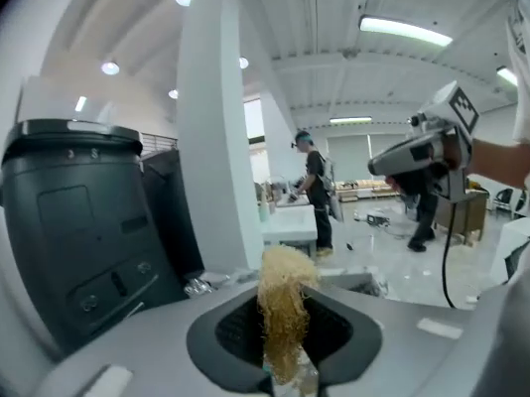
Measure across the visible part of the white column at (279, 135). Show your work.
True size: about 95.7 cm
Edge pixels: (265, 138), (294, 133)
Size in the image = sqrt((294 - 265)^2 + (138 - 133)^2) = 29 px
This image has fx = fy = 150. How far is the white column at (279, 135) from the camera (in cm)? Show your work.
Distance = focal length * true size / size in the image = 150 * 95.7 / 29 = 495.0 cm
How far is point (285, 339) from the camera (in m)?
0.090
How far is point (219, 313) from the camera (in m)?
0.066
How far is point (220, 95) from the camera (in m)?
0.445
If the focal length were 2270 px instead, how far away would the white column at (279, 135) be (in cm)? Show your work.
Distance = focal length * true size / size in the image = 2270 * 95.7 / 29 = 7491.0 cm
